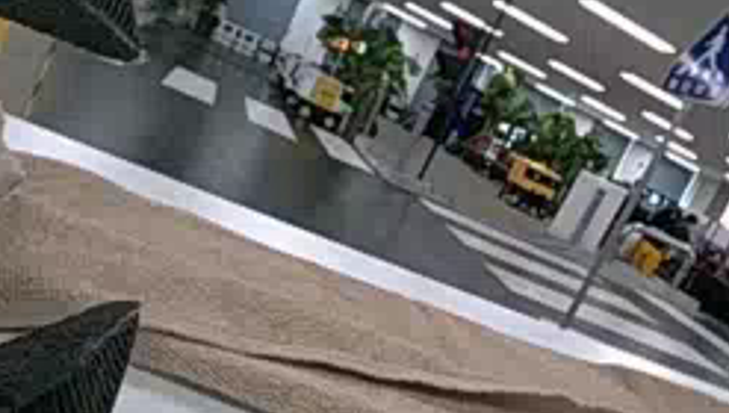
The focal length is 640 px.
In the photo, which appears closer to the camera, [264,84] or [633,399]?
[633,399]

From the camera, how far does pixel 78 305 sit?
24.9cm

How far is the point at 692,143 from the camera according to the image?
8.18 metres

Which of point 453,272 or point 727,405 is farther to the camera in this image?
point 453,272

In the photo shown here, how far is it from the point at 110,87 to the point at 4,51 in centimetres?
326.3

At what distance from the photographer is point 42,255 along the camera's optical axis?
0.26 m

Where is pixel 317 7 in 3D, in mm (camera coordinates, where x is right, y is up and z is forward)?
(-619, 2622, 8305)

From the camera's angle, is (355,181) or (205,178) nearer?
(205,178)

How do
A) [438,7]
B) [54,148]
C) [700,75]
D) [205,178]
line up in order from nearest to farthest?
[54,148] → [700,75] → [205,178] → [438,7]

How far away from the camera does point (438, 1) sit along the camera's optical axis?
804.3cm

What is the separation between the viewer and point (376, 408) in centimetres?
27.1

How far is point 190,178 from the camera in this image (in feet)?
11.93

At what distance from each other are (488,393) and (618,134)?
8.81 meters

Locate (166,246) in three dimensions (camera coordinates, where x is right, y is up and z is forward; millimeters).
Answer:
(-108, -22, 353)

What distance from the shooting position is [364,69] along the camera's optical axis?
7873mm

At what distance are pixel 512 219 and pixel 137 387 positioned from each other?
7795mm

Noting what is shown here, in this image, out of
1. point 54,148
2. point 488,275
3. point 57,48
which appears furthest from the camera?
point 57,48

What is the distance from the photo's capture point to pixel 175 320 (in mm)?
268

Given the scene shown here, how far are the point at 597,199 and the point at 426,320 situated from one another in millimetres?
7542

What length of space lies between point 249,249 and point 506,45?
8.49m

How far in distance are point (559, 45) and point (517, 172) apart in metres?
1.82

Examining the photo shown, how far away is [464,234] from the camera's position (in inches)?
233.43

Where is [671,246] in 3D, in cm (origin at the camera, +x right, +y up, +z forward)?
(394.0, -50.9, 813.9)
